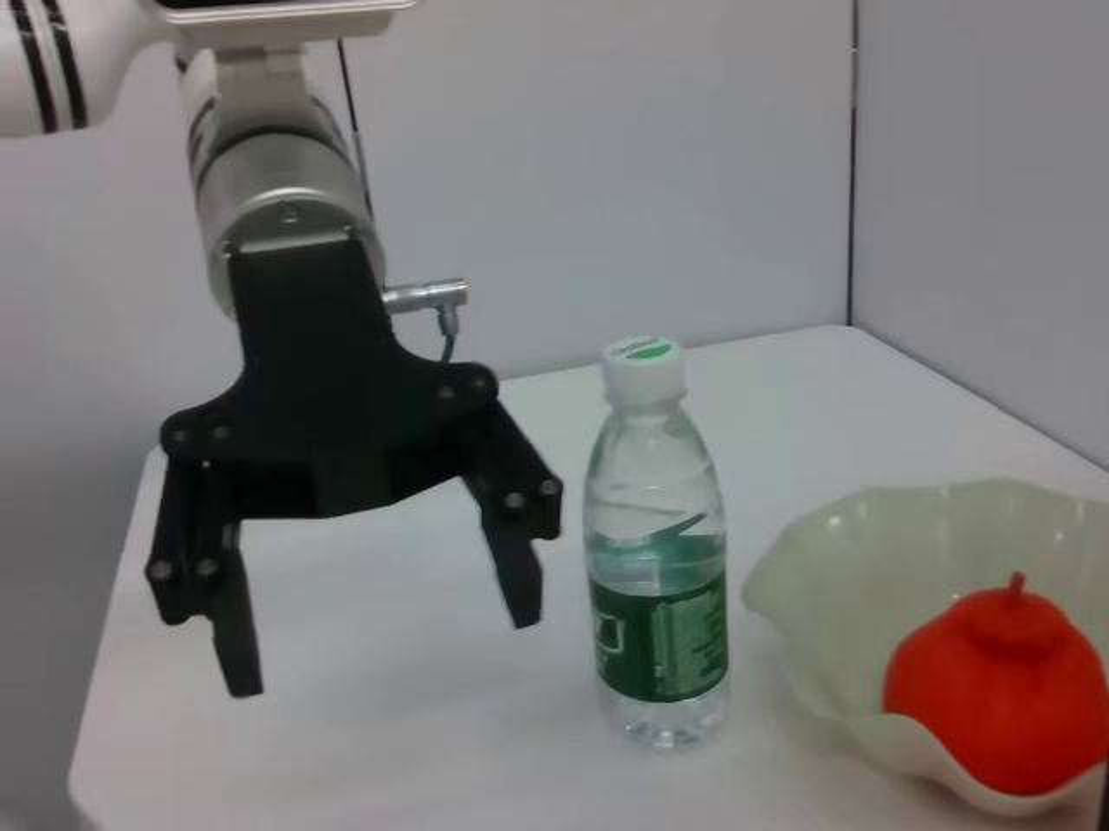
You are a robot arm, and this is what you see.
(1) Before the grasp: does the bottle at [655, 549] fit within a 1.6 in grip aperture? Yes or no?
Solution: No
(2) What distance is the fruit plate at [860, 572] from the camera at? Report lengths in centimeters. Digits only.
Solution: 52.5
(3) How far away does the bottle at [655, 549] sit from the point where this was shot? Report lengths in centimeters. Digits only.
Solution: 41.7
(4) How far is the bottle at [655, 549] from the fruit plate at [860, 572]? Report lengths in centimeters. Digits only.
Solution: 15.7
